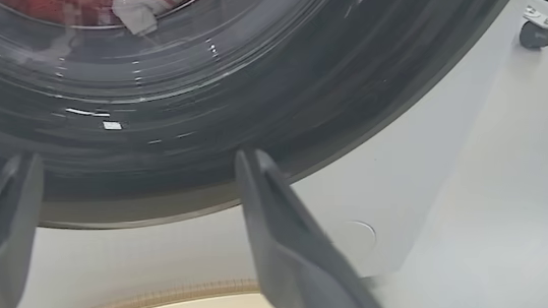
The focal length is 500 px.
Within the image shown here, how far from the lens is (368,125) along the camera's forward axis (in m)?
0.325

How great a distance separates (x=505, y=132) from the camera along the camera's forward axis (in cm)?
83.7

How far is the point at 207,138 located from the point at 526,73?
0.821 metres

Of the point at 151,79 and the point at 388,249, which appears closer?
the point at 151,79

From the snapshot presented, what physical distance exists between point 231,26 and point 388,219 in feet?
0.832

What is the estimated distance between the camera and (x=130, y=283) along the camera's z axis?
1.384 feet

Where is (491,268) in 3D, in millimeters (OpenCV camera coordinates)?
(226, 120, 639)

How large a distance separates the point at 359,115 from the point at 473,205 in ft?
1.451

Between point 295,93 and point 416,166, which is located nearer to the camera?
point 295,93

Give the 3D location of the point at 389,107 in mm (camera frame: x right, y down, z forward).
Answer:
(66, -28, 321)

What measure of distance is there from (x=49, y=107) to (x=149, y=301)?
16.7cm

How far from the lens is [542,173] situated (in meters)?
0.781

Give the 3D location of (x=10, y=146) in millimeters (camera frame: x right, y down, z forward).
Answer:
(-144, -1, 253)

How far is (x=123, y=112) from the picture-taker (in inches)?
11.30

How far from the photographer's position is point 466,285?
614 millimetres

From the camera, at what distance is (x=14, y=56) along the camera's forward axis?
0.265 m

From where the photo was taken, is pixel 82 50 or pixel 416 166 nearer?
pixel 82 50

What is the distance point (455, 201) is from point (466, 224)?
35 millimetres

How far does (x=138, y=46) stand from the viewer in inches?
12.63

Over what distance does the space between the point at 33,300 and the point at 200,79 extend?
0.241 metres

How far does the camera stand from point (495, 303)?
60.5cm
